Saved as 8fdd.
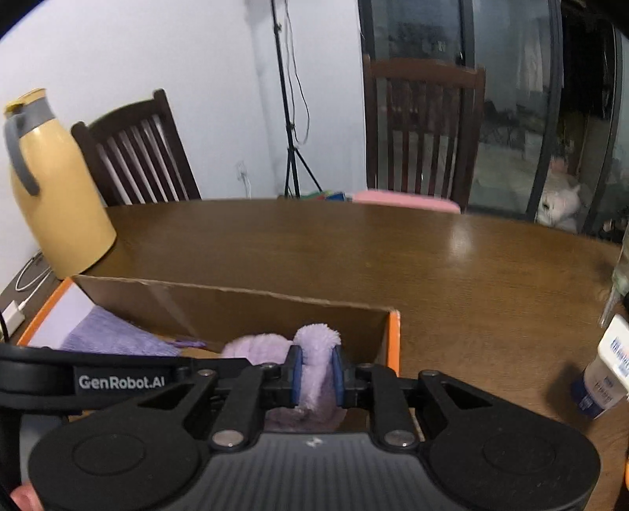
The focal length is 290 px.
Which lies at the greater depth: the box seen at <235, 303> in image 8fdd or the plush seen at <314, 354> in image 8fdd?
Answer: The box
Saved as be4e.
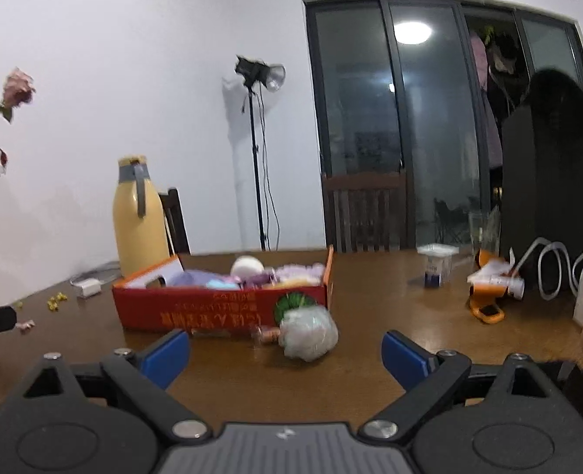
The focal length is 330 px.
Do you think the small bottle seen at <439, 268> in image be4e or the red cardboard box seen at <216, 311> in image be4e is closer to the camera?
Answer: The red cardboard box
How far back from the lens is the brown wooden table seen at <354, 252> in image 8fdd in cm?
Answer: 32.3 centimeters
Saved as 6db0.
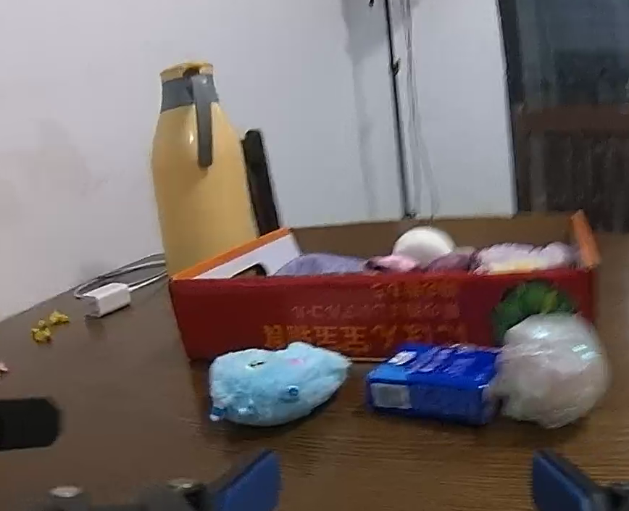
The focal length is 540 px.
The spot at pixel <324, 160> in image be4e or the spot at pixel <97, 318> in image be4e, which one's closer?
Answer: The spot at pixel <97, 318> in image be4e
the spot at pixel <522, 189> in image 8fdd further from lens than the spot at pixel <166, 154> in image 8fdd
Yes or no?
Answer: Yes
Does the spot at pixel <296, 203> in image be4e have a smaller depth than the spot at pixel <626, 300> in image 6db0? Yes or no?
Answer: No
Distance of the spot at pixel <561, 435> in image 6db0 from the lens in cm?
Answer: 25.2 centimeters
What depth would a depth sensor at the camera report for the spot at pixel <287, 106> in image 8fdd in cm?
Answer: 129.9 centimeters
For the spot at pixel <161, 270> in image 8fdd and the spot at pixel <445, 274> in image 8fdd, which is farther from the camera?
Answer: The spot at pixel <161, 270> in image 8fdd
